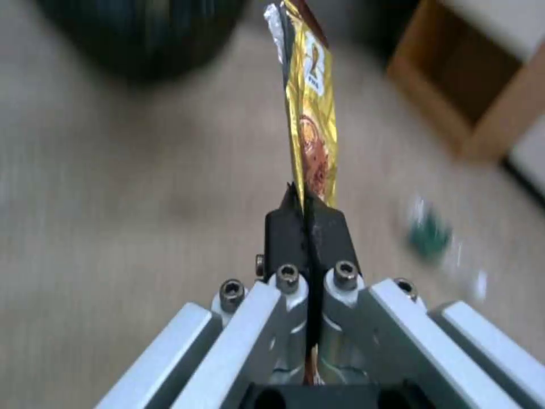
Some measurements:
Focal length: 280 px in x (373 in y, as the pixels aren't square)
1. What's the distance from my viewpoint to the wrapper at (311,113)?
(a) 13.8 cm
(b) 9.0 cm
(a) 13.8 cm
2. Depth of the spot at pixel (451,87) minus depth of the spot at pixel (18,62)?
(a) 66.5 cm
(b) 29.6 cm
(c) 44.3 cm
(a) 66.5 cm
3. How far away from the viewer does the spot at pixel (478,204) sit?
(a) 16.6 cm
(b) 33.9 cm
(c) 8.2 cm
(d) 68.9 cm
(d) 68.9 cm
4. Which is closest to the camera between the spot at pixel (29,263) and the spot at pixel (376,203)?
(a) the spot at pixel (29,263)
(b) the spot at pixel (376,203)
(a) the spot at pixel (29,263)
